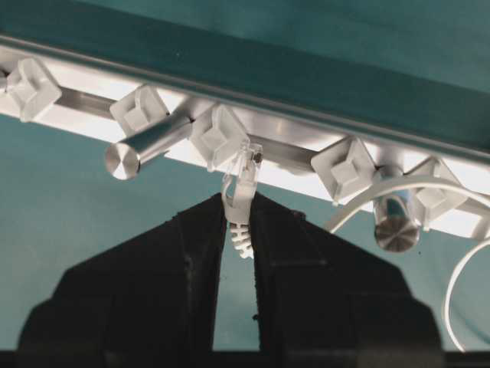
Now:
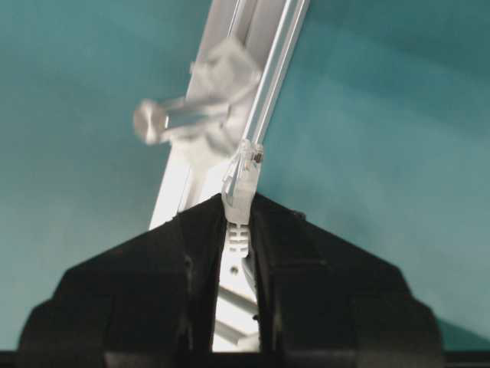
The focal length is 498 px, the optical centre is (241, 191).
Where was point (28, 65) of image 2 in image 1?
out of view
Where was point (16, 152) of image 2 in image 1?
out of view
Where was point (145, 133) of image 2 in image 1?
moved
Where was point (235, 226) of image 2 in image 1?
moved
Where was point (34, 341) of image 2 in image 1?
on the gripper
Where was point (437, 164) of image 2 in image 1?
out of view
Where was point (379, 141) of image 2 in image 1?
out of view
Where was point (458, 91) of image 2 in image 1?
out of view
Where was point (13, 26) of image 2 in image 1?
out of view
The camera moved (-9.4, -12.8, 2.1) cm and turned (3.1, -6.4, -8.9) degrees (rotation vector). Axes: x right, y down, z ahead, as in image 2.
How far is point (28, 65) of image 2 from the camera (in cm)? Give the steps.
In image 1: out of view, so can't triangulate
Depth ~ 26.6 cm
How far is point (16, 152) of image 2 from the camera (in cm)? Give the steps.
In image 1: out of view, so can't triangulate
Depth ~ 28.1 cm
